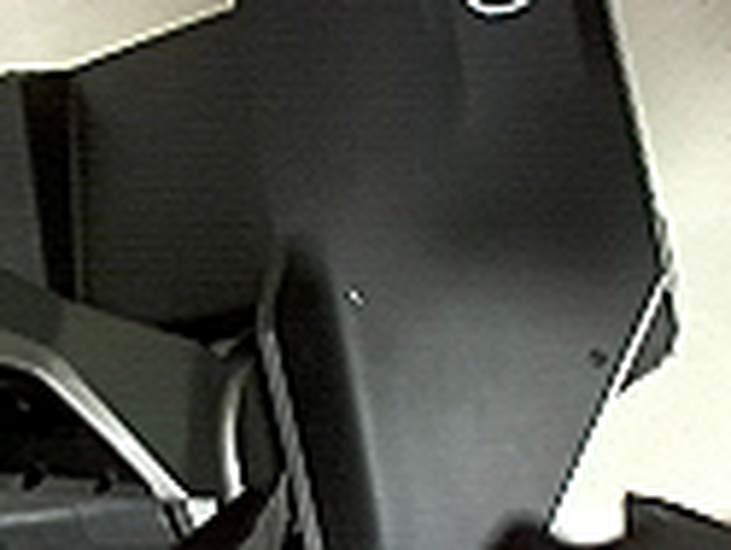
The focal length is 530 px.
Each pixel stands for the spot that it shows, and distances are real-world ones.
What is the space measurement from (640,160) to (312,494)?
0.262m

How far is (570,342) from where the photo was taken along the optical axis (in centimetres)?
30.3

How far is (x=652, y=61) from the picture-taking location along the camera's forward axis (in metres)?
0.526

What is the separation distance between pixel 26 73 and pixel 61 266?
159 millimetres

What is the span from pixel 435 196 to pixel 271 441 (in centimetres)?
17.1

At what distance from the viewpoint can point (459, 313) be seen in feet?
1.047

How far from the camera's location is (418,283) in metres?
0.324

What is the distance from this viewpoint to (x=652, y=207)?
29.5 cm

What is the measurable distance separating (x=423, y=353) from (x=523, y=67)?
179 millimetres

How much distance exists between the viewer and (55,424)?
237 millimetres

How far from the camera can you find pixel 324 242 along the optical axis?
1.100ft

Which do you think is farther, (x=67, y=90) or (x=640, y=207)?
(x=67, y=90)

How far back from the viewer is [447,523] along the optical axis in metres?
0.320

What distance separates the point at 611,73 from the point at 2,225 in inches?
17.53

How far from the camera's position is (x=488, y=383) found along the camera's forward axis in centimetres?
31.4

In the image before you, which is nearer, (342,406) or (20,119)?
(342,406)

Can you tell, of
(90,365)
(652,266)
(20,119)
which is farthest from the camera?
(20,119)

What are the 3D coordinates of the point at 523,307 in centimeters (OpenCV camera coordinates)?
(9.3, 1.9, 31.1)

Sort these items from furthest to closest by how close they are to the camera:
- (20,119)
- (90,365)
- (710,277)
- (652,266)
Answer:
1. (710,277)
2. (20,119)
3. (652,266)
4. (90,365)

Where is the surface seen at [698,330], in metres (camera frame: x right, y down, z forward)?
(0.350, 0.059, 0.549)

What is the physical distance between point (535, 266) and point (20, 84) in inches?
16.16

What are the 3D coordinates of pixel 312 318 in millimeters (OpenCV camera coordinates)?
(-32, 27, 324)
